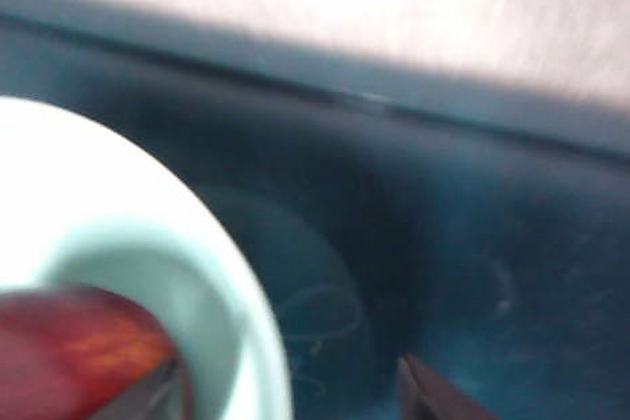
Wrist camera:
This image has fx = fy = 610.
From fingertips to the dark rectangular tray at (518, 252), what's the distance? Roughly 6.1 centimeters.
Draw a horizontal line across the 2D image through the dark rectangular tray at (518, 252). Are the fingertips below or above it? Below.
